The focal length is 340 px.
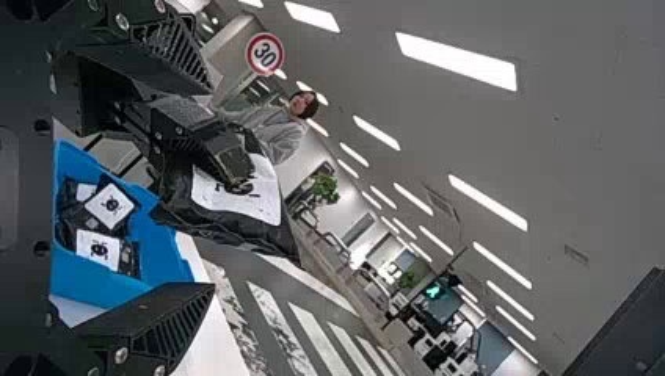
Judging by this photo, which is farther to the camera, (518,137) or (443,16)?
(518,137)

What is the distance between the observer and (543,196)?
134.74 inches

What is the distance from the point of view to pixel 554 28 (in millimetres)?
1950

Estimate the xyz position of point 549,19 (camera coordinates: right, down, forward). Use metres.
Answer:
(1.211, -0.957, 1.930)

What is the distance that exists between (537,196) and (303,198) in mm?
4593

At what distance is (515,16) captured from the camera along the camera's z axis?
209.6 centimetres

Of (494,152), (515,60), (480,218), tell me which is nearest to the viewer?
(515,60)

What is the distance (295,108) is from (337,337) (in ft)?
10.313

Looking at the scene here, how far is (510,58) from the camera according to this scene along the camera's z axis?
2343mm

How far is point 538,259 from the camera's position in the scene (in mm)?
4727

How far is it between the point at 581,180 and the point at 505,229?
2.239 metres

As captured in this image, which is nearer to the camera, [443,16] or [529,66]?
[529,66]

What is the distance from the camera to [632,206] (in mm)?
2520

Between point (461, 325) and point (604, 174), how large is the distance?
5567mm

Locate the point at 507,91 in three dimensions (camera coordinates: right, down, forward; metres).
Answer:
(1.339, -0.751, 2.676)

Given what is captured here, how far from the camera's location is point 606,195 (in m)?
2.661

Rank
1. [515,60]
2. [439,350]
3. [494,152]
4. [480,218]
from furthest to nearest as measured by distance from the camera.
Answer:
1. [439,350]
2. [480,218]
3. [494,152]
4. [515,60]

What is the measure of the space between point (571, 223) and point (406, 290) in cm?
413.0

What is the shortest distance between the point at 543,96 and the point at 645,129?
0.627 m

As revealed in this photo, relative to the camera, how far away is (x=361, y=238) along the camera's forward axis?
23.328ft

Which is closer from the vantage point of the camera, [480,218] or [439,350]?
[480,218]

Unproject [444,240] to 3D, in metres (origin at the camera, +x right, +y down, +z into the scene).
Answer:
(2.365, 1.200, 7.542)

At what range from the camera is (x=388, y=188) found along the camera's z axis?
743.9 cm
